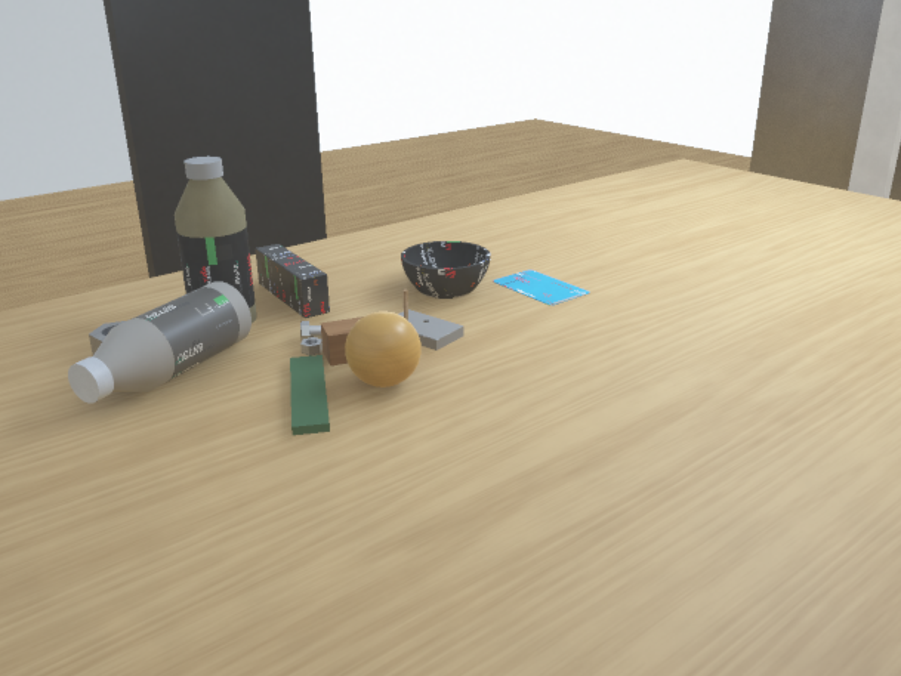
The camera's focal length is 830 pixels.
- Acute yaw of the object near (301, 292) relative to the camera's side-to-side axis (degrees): 56
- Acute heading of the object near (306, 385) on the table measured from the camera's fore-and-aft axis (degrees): 10
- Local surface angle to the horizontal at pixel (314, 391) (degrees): 0
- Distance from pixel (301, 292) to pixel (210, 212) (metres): 0.106
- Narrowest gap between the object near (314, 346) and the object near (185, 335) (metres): 0.045
